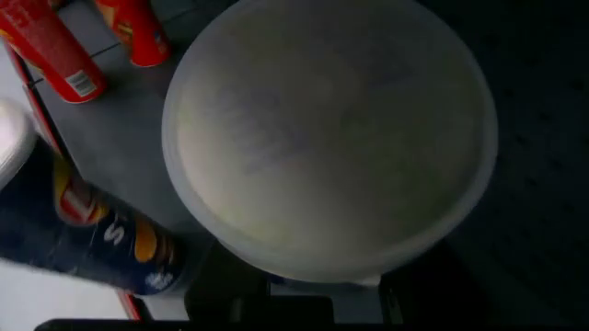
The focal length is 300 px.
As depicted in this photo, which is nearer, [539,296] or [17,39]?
[539,296]

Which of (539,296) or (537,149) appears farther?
(539,296)

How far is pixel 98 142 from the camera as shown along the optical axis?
388 mm

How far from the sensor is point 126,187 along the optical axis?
0.350 meters

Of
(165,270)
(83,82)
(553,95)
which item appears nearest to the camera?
(553,95)

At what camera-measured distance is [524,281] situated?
0.275 m

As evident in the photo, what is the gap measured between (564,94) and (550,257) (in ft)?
0.472

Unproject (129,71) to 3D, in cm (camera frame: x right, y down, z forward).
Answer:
(-24.4, -14.4, 45.3)

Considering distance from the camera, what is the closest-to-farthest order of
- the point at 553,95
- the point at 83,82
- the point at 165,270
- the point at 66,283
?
the point at 553,95 < the point at 165,270 < the point at 66,283 < the point at 83,82

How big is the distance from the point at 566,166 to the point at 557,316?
0.509ft

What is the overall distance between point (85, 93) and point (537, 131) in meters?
0.496

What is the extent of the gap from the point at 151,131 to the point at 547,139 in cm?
39.9

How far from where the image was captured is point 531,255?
0.254m

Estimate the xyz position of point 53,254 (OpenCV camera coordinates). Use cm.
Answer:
(-13.6, 5.0, 17.3)

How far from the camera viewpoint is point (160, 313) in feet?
0.905

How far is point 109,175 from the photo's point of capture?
36.1 centimetres

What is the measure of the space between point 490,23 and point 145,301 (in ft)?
1.151

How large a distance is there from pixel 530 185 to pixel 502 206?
0.123 ft

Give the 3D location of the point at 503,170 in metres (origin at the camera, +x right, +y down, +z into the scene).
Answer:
(0.163, 0.003, 0.232)

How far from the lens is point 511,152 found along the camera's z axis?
0.218 meters

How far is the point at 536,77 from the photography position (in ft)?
0.584

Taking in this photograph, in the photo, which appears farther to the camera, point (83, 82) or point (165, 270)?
point (83, 82)

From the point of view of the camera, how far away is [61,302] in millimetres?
317
